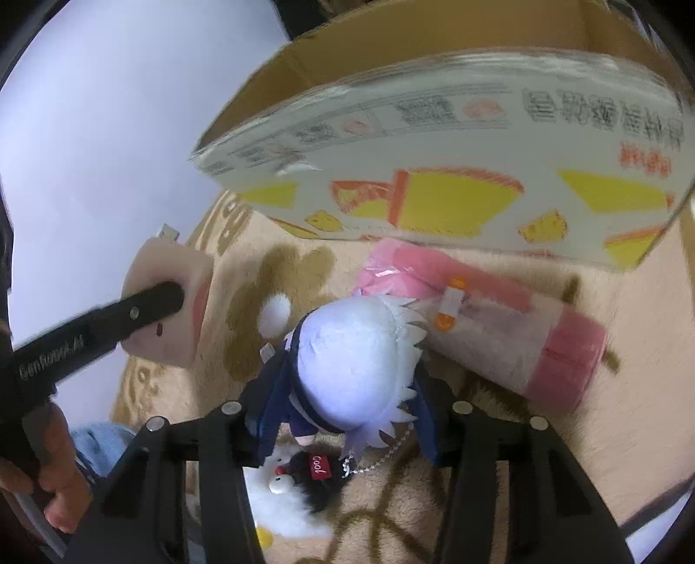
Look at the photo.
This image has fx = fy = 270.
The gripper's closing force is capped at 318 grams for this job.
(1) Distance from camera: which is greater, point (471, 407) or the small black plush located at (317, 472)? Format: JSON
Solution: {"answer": "small black plush located at (317, 472)"}
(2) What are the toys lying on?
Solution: A beige fabric with brown patterns
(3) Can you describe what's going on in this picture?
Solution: A dark gripper is closed around or poised at a plush toy with pale, spiky hair, which lies on a patterned beige fabric. Around it are a pink wrapped roll, some other small soft items and an open box with yellow and red designs. At the left, a hand is visible beside a black bar with white lettering.
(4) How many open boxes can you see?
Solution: There is one open box.
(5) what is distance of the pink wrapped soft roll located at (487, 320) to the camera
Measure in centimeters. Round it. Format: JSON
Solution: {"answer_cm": 10}
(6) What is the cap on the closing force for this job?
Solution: 318 grams
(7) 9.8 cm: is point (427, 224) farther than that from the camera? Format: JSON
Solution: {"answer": true}
